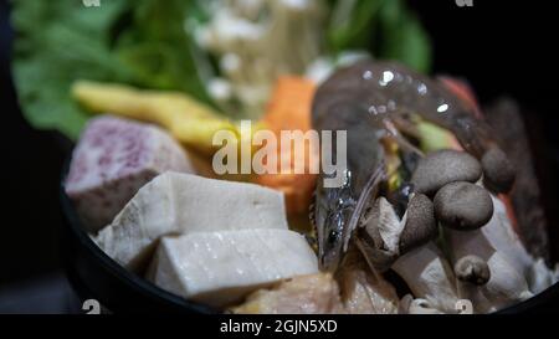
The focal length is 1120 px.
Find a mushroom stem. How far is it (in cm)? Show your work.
Position in the image: (499, 272)
Edges: (454, 230), (512, 303)
Apparent span = √((512 − 454)² + (303 − 230)²) = 93 px
Real span ≈ 3.1 cm
Depth = focal length × real span ÷ apparent span = 1120 × 3.1 ÷ 93 = 37.3 cm
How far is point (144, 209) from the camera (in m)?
0.366
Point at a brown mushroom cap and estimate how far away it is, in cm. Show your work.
Position in the image: (445, 170)
Edges: (411, 179), (478, 162)
Apparent span = √((478 − 411)² + (179 − 162)²) = 69 px
Real span ≈ 2.3 cm
Depth = focal length × real span ÷ apparent span = 1120 × 2.3 ÷ 69 = 37.3 cm
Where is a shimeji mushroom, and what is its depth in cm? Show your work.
Position in the image: (410, 251)
Edges: (375, 201), (455, 312)
Apparent span = √((455 − 375)² + (312 − 201)²) = 137 px
Real span ≈ 4.4 cm
Depth = focal length × real span ÷ apparent span = 1120 × 4.4 ÷ 137 = 36.0 cm
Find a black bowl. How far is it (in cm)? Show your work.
Position in the image: (112, 276)
Edges: (62, 240), (214, 313)
Apparent span = √((214 − 62)² + (313 − 240)²) = 169 px
Real span ≈ 5.6 cm
Depth = focal length × real span ÷ apparent span = 1120 × 5.6 ÷ 169 = 37.1 cm
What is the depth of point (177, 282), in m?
0.356
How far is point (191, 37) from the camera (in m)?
0.564
